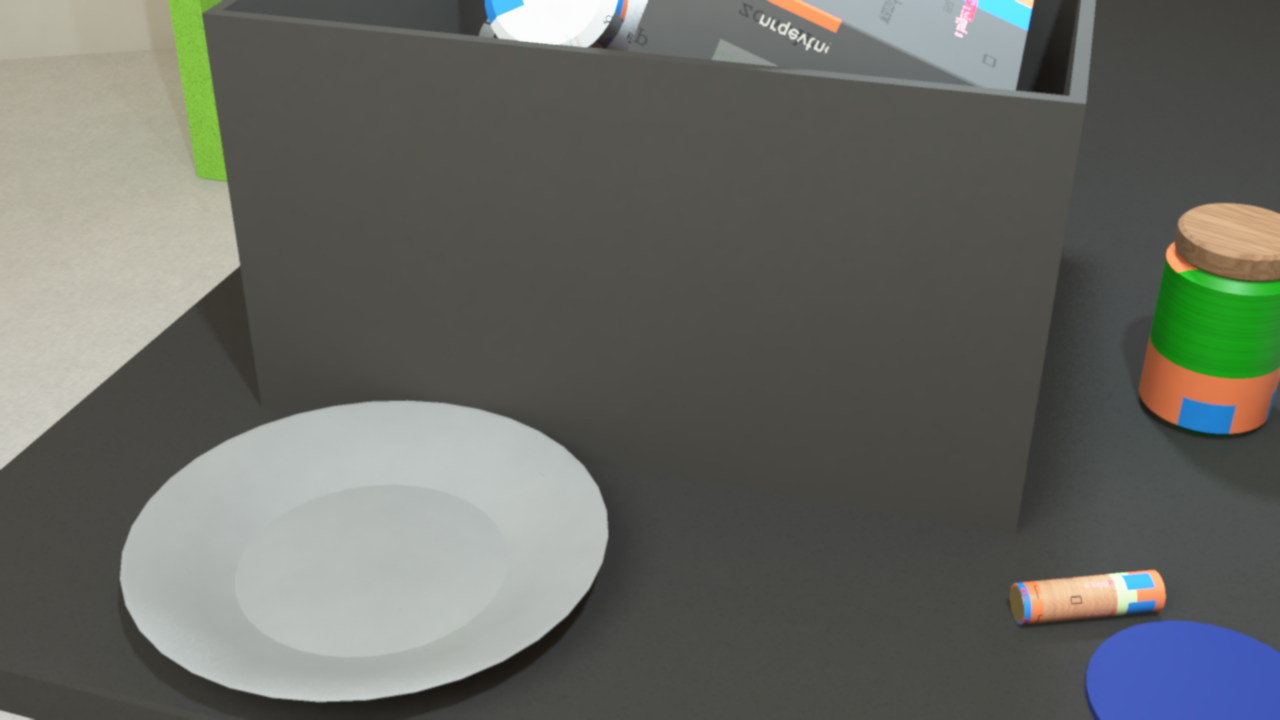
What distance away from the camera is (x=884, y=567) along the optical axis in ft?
2.344

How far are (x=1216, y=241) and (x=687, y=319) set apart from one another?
0.884 ft

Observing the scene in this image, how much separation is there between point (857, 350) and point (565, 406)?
0.154m

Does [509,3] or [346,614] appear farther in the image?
[509,3]

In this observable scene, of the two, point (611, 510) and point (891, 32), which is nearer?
point (891, 32)

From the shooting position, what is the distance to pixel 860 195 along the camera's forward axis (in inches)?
26.32

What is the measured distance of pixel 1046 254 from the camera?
25.93 inches

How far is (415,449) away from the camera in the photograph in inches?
30.51

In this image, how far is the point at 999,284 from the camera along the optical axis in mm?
672

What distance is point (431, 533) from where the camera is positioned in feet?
2.393

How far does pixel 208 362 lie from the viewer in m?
0.869

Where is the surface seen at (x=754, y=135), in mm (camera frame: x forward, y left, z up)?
(668, -50, 98)

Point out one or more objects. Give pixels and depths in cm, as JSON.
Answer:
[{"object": "battery", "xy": [1087, 597], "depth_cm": 67.3}, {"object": "plate", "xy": [364, 551], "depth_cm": 71.8}]

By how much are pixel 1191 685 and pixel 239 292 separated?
23.17 inches

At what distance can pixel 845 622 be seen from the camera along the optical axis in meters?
0.682

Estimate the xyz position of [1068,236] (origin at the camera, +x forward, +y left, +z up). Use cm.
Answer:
(100.5, -28.1, 8.1)

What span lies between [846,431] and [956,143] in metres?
0.157

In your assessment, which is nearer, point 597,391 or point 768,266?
point 768,266
